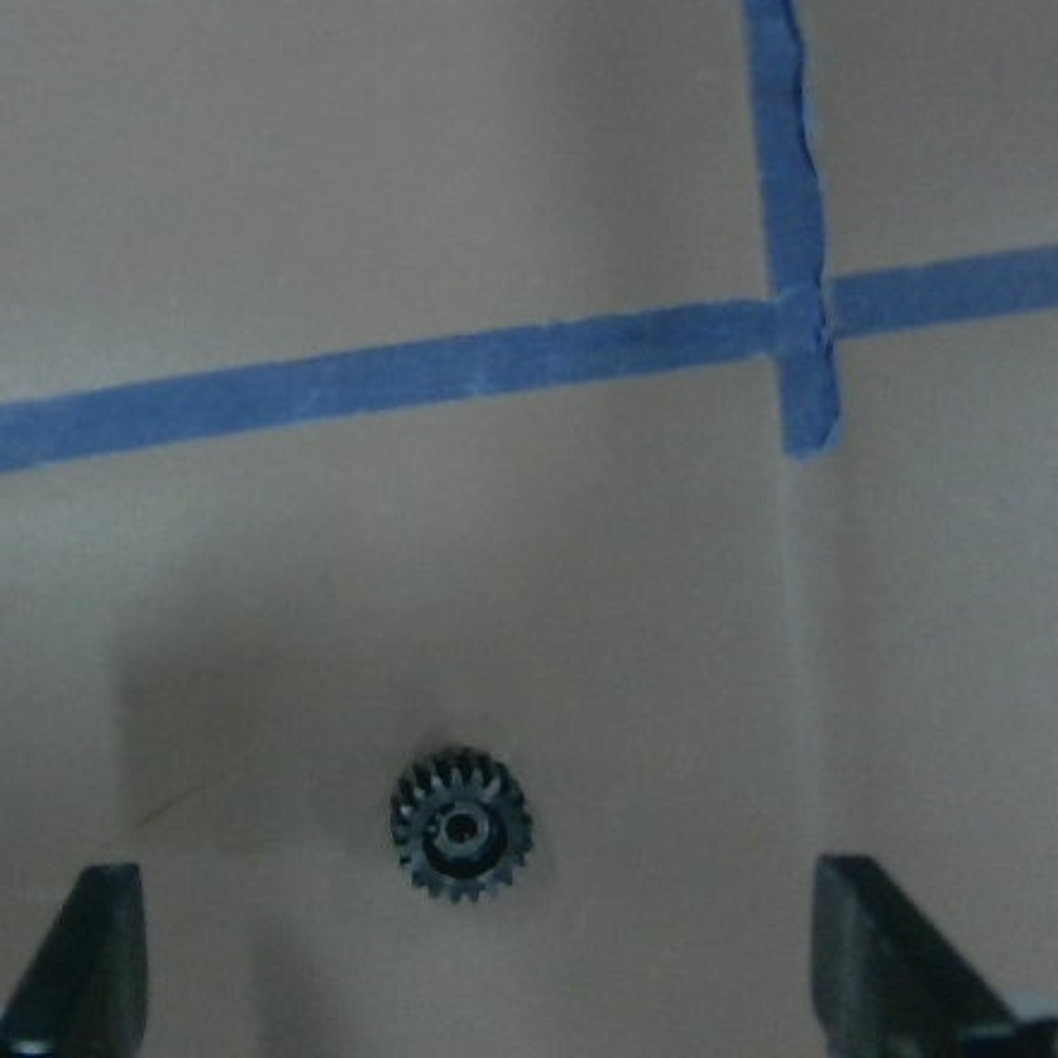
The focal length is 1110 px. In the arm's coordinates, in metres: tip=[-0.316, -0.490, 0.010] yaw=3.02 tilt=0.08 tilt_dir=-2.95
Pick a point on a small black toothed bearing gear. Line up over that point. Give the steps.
Small black toothed bearing gear: pixel (460, 819)
Spot straight below the gripper: (454, 837)
Offset right in the picture ≈ 0.001 m
Offset up in the picture ≈ 0.003 m
Picture right, in the arm's axes = (cos(yaw), sin(yaw)) = (cos(3.02), sin(3.02)) = (-0.993, 0.121)
Picture up, in the arm's axes = (-sin(yaw), cos(yaw)) = (-0.121, -0.993)
Move = offset right × picture right + offset up × picture up = 0.001 × (-0.993, 0.121) + 0.003 × (-0.121, -0.993) = (-0.001, -0.003) m
New position = tip + move = (-0.316, -0.490) + (-0.001, -0.003) = (-0.317, -0.493) m
Distance to move = √((-0.001)² + (-0.003)²) = 0.003 m
Already lined up (within 0.02 m)? 0.003 < 0.02, so yes
